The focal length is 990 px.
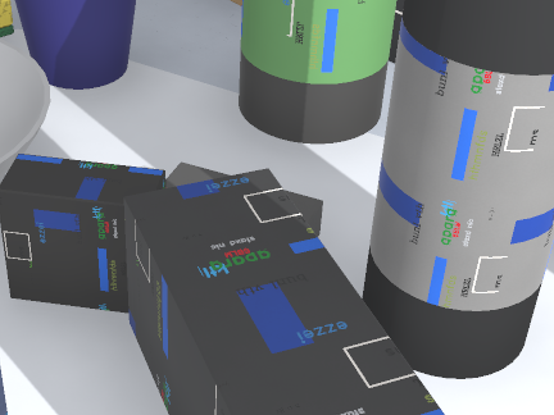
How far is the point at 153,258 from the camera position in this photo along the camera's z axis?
377 mm

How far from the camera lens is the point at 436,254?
397 millimetres

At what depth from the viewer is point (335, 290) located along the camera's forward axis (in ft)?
1.20

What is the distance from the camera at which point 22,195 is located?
420 millimetres

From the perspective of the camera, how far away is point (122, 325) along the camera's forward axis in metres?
0.45

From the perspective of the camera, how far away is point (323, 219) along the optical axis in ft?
1.70

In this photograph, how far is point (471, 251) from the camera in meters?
0.39

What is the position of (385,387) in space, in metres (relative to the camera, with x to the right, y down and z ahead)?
(0.036, 0.059, 0.329)

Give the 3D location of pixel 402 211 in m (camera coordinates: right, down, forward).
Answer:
(0.050, 0.002, 0.399)

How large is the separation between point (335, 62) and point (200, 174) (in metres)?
0.10

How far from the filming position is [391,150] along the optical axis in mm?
396

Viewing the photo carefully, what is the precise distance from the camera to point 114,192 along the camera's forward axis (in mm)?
423

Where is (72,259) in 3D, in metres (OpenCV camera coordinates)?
(-0.091, 0.023, 0.438)
